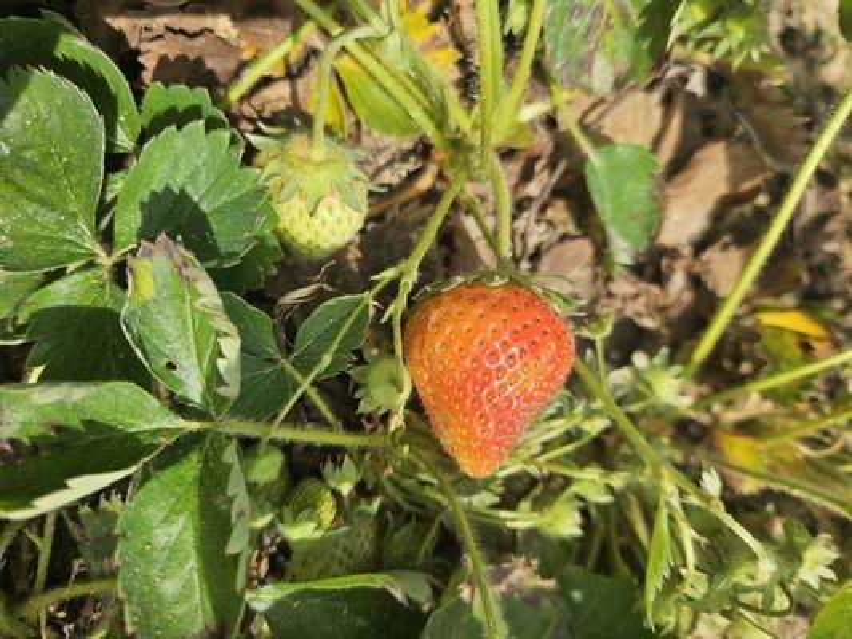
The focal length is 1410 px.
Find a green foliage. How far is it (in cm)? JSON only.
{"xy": [624, 197], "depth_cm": 31.1}
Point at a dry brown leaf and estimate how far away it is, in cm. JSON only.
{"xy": [708, 189], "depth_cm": 34.3}
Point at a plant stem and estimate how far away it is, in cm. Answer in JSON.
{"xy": [664, 462], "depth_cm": 29.9}
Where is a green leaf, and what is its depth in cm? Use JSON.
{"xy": [181, 326], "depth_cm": 24.3}
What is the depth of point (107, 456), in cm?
24.0
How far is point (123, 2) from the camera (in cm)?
29.4
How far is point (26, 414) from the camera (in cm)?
23.9
